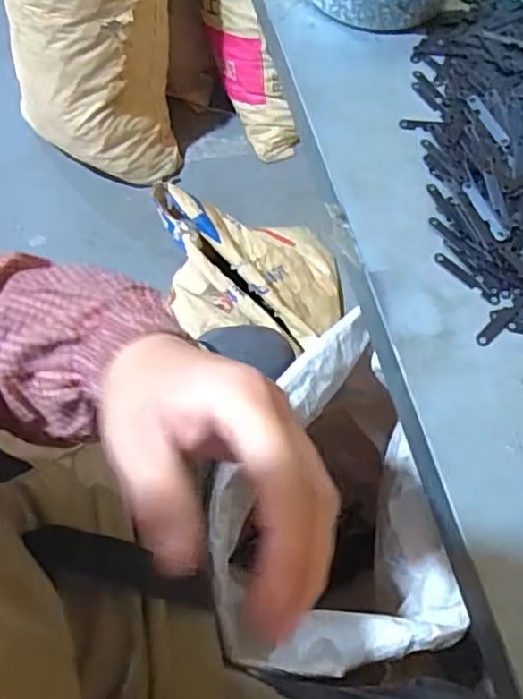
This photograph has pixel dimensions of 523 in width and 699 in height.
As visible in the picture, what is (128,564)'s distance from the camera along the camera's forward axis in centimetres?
46.1

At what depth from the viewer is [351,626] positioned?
631 millimetres

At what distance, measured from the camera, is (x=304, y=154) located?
4.778 feet

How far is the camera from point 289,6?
538mm

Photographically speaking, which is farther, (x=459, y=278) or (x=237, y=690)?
(x=237, y=690)

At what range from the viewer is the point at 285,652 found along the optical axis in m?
0.621

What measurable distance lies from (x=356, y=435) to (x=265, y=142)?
0.750 meters

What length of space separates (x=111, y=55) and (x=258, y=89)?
371mm

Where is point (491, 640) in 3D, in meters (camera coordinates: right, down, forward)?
(0.123, 0.153, 0.362)

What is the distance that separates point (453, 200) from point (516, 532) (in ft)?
0.738

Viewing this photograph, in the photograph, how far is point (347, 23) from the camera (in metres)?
0.527

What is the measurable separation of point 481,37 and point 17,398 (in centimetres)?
47.4

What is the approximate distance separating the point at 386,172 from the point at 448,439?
20.4cm

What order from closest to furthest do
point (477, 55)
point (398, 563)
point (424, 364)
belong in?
point (424, 364) → point (477, 55) → point (398, 563)

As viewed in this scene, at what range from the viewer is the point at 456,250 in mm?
439

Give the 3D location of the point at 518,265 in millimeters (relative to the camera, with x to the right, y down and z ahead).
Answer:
(176, -59, 431)

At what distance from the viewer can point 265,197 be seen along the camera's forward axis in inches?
57.88

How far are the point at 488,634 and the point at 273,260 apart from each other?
3.037 feet

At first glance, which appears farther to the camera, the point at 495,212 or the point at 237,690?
the point at 237,690

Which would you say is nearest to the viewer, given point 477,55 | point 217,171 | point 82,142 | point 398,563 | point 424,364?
point 424,364

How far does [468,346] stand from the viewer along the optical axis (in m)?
0.412

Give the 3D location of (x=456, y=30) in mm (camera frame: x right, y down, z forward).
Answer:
(173, -282, 532)
